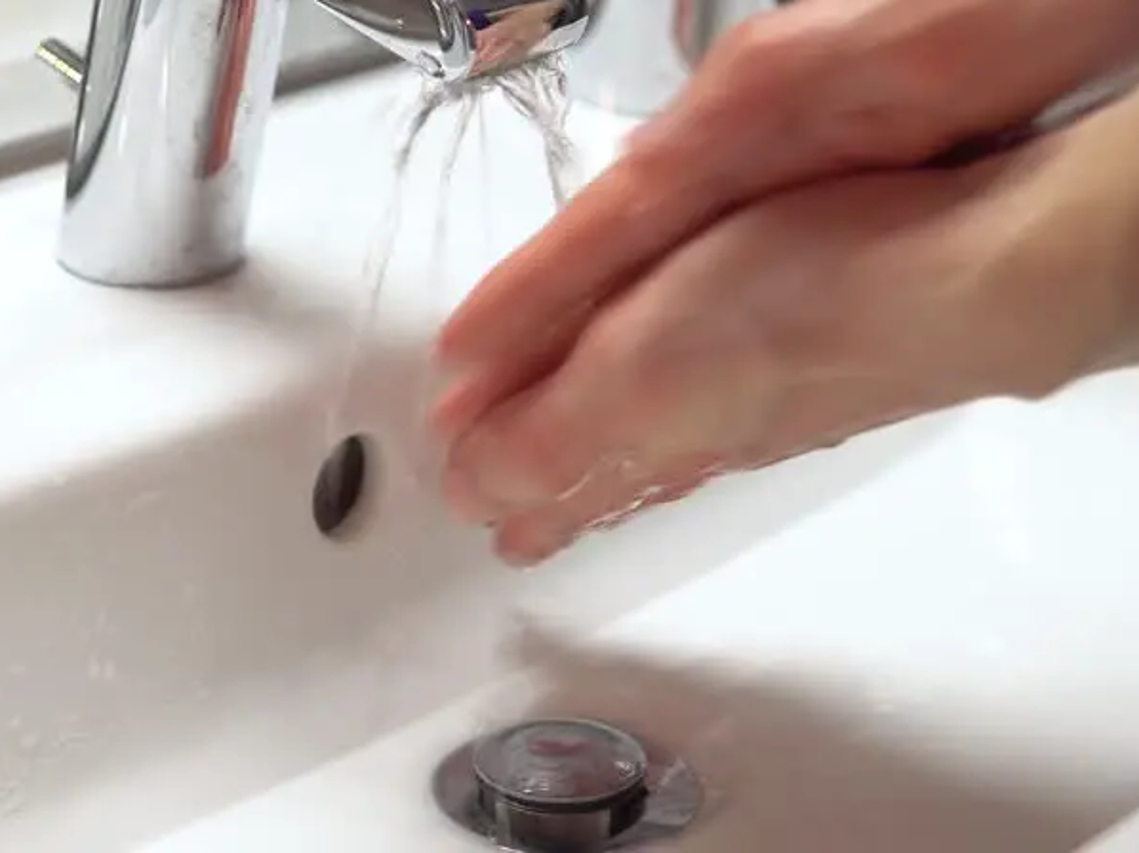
**Please tell me the depth of the drain cover as seen from the camera. (in cm)**
Roughly 84.6 cm from the viewpoint.

**How far does the drain cover extend at its longest in cm?**
Roughly 5.9 cm at its longest.

